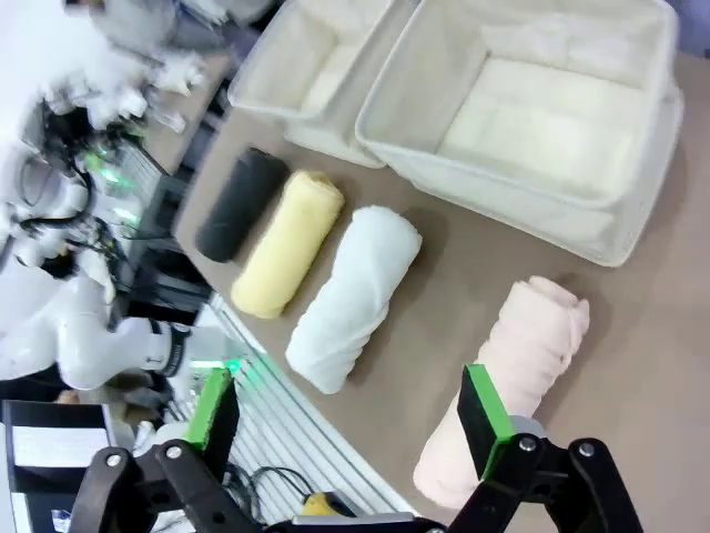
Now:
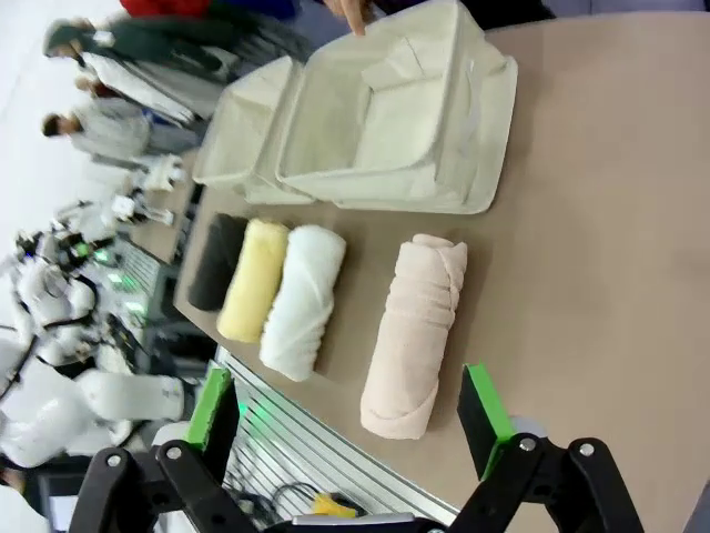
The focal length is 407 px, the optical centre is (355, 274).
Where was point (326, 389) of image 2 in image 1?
[357, 405]
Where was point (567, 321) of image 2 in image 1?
[670, 426]
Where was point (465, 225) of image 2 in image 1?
[586, 274]
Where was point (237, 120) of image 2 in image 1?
[295, 40]
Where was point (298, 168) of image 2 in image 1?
[380, 129]
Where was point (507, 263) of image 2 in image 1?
[626, 339]
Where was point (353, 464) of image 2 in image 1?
[354, 467]
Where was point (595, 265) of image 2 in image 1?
out of view
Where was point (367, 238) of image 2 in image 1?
[450, 240]
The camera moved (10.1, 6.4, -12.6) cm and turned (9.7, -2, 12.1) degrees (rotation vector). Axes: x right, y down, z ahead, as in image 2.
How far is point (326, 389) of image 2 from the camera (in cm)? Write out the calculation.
In image 1: (357, 405)
Lens distortion: small
With the camera's turn undone = (357, 405) rotated by (-9.7, 2, -12.1) degrees = (409, 481)
Shift in y = 481 - 389 = 92 px
Pixels from centre = 481 - 274 = 207 px
Depth = (focal length * move down - pixels from centre * move ahead) / shift = (407 * 6.4 - 207 * (-12.6)) / 92 = (2604.8 - (-2608.2)) / 92 = 5213 / 92 = 56.7 cm
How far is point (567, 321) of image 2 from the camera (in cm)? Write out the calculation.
In image 1: (670, 426)
Lens distortion: too large to triangulate
Depth: about 34.7 cm
